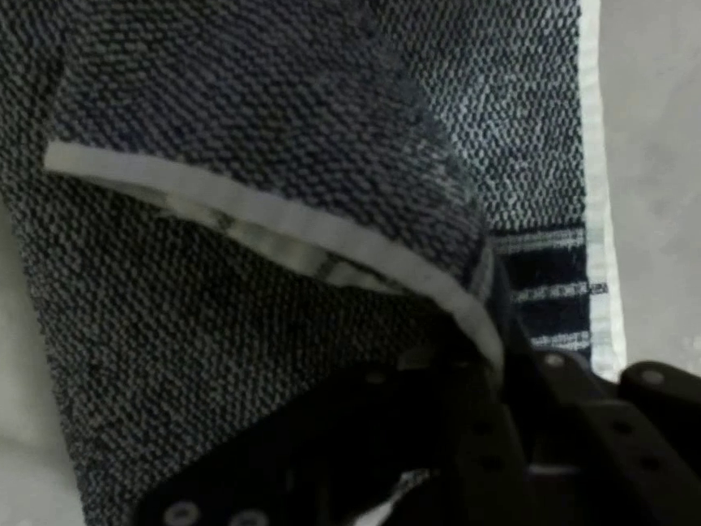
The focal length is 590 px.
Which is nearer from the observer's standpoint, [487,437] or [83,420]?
[487,437]

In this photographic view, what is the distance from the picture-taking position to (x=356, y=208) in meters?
0.128

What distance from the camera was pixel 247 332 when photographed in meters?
0.187

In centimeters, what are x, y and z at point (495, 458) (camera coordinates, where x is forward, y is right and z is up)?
(8.9, 2.2, -3.0)

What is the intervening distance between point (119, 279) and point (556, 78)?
157 millimetres

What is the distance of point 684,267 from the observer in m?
0.244

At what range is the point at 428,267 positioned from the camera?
127 mm

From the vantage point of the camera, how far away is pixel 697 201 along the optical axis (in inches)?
9.57

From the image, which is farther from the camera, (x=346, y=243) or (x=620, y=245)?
(x=620, y=245)

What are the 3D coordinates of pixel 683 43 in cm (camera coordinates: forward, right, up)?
(23.9, 13.5, 8.9)

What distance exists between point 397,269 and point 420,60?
0.099 meters

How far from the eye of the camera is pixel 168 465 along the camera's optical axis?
0.619ft

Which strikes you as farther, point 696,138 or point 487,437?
point 696,138

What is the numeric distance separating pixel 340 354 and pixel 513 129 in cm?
9.4

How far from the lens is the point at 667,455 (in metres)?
0.089

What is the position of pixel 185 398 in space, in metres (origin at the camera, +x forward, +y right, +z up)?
(0.187, -0.051, -0.042)

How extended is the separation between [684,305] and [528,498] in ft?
0.669

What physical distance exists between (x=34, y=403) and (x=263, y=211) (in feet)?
0.482

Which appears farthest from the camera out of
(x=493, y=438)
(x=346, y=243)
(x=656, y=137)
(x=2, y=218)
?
(x=656, y=137)

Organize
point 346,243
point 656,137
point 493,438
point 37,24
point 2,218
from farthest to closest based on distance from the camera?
point 656,137 > point 2,218 > point 37,24 > point 346,243 > point 493,438

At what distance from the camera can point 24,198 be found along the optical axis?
0.613 ft

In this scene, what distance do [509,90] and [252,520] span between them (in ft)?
0.528

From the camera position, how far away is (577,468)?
0.321 ft
